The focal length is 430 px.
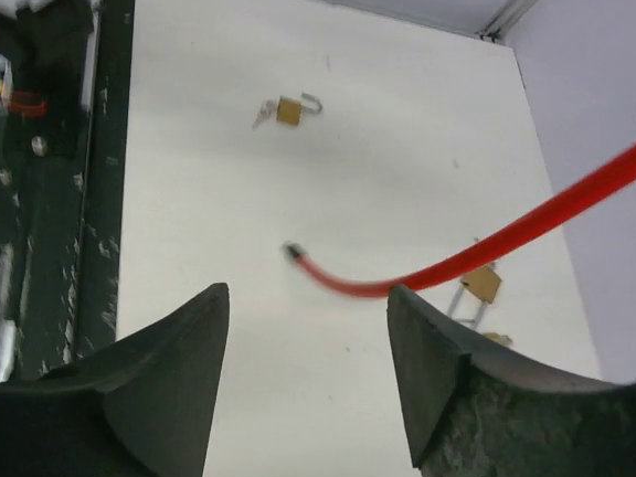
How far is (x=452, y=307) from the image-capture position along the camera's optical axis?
0.612 meters

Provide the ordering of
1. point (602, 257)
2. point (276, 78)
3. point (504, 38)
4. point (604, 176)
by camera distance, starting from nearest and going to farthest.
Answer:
point (604, 176) < point (276, 78) < point (602, 257) < point (504, 38)

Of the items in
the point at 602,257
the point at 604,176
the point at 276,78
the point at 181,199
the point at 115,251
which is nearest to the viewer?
the point at 604,176

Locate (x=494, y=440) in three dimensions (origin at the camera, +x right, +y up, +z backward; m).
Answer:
(0.026, -0.030, -0.064)

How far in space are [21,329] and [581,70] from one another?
2.882ft

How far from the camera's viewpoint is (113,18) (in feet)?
1.865

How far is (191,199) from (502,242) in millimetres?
403

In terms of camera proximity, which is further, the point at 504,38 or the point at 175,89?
the point at 504,38

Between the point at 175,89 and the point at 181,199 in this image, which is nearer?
the point at 181,199

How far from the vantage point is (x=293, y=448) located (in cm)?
47.6

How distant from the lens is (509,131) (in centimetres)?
78.0

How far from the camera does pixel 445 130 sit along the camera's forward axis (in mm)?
721

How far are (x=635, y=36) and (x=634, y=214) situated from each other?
0.263 metres

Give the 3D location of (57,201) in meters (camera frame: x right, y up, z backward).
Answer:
(-0.287, 0.041, -0.468)

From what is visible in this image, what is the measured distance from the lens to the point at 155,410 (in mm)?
79

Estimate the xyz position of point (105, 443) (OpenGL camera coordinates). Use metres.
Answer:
(-0.030, -0.029, -0.060)

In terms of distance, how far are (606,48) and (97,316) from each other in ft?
2.698

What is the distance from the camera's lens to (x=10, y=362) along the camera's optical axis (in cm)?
40.6

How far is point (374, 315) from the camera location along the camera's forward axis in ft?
1.853

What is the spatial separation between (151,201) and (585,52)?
72.3cm

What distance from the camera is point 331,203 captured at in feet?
1.952

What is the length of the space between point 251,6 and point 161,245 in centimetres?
40.6

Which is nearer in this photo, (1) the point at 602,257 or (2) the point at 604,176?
(2) the point at 604,176
